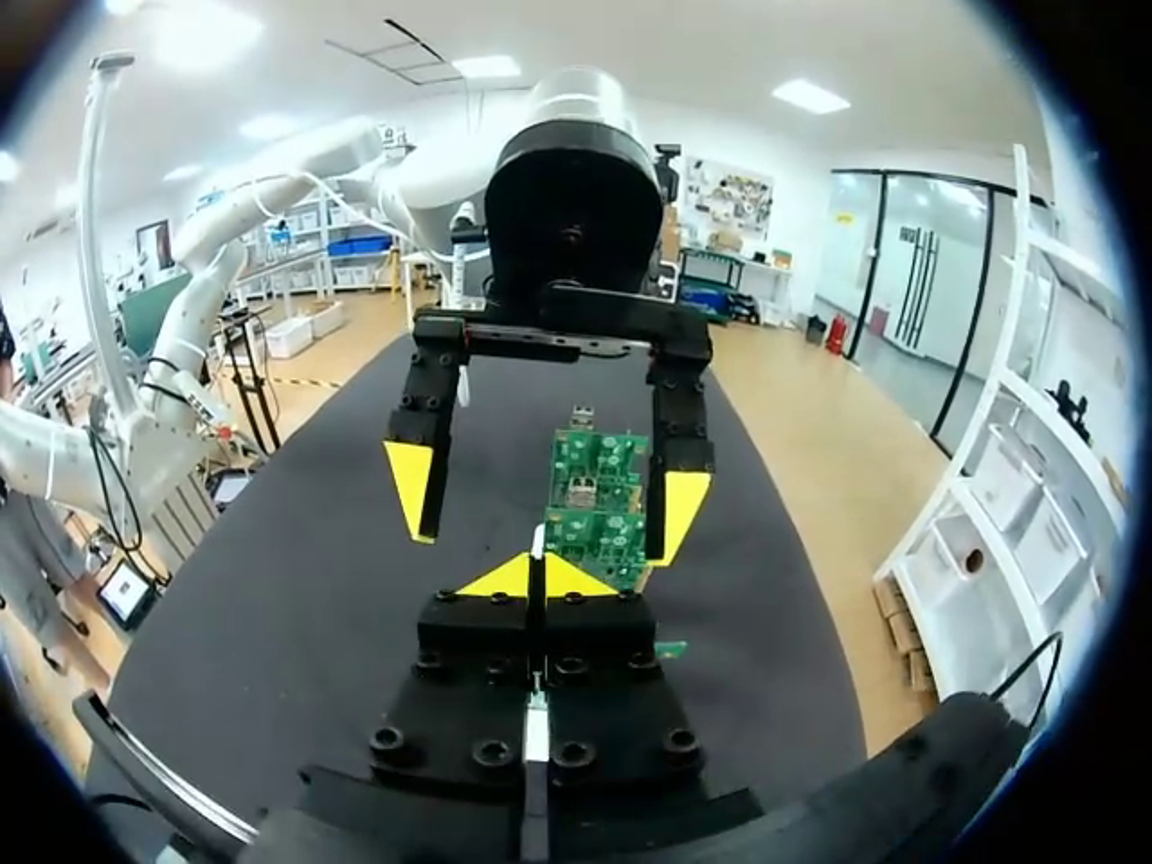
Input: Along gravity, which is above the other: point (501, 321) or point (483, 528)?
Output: It's point (501, 321).
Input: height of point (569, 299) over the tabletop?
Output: Its height is 25.0 centimetres.
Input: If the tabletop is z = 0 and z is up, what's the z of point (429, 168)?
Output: Its height is 32.4 centimetres.
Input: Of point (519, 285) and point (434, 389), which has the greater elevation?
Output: Point (519, 285) is higher.
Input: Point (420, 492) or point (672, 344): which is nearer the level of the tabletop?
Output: Point (420, 492) is lower.
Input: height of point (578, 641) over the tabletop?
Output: It's 21.2 centimetres up.
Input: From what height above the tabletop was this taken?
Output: The camera is at 29.2 centimetres.
